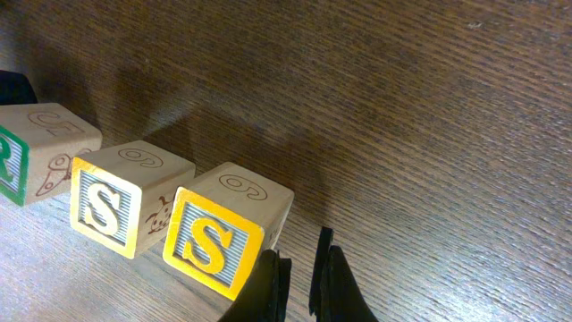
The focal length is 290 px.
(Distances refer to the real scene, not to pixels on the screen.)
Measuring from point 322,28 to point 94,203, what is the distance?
0.322ft

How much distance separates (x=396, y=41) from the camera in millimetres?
88

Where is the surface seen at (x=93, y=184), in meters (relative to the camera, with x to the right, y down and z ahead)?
(-0.065, 0.008, 0.099)

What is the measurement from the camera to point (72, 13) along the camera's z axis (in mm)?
121

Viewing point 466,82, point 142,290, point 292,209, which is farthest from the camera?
point 142,290

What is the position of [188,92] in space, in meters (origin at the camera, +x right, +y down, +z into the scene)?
(-0.037, -0.027, 0.114)

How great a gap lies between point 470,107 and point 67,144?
0.491 feet

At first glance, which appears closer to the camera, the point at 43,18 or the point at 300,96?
the point at 300,96

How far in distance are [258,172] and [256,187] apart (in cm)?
1.2

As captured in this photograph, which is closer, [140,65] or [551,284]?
[551,284]

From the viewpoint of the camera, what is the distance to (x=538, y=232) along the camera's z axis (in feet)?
0.294

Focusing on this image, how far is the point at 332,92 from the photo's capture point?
9.7cm

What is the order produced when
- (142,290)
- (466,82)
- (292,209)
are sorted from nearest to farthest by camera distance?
(466,82)
(292,209)
(142,290)

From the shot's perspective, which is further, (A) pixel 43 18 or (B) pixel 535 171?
(A) pixel 43 18

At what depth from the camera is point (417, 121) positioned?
0.092m

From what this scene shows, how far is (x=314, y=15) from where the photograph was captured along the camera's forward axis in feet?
0.306

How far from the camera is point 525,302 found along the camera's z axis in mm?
96

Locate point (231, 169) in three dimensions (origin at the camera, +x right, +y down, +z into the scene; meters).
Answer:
(-0.019, 0.003, 0.108)

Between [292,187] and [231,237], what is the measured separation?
1.30 inches

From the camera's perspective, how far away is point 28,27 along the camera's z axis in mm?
130

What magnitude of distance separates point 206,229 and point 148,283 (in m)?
0.087

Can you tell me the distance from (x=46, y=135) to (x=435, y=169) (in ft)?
0.472

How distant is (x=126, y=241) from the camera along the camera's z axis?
0.334 feet
